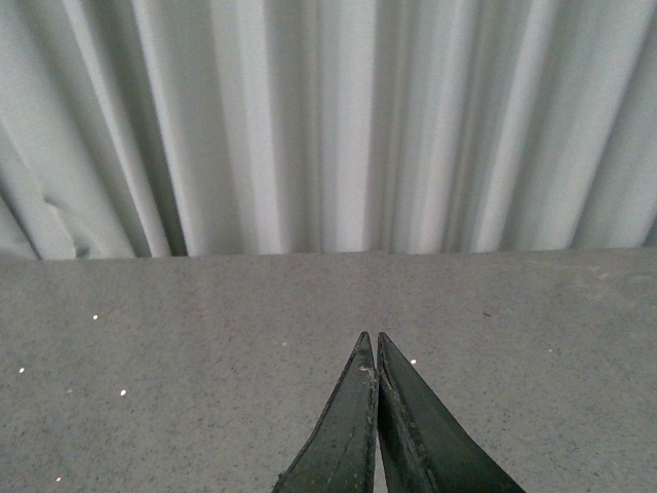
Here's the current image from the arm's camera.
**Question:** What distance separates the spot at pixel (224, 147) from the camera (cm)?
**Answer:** Measured from the camera, the spot at pixel (224, 147) is 61.8 centimetres away.

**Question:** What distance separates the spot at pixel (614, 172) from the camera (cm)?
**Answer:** Measured from the camera, the spot at pixel (614, 172) is 61.9 centimetres away.

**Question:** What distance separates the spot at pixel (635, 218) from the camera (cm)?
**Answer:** Measured from the camera, the spot at pixel (635, 218) is 64.6 centimetres away.

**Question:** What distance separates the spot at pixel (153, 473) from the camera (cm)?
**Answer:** Measured from the camera, the spot at pixel (153, 473) is 35.3 centimetres away.

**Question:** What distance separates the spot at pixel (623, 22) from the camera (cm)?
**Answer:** Measured from the camera, the spot at pixel (623, 22) is 49.4 centimetres away.

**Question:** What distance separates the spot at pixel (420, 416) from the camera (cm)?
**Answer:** Measured from the camera, the spot at pixel (420, 416) is 7.1 centimetres away.

